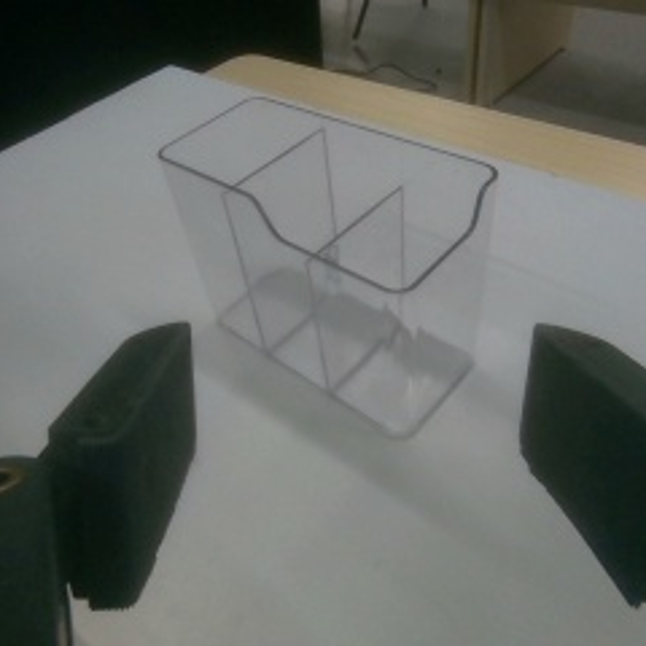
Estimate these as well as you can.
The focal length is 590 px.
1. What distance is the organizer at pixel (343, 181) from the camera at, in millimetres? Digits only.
263
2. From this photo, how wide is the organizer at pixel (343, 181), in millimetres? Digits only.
132
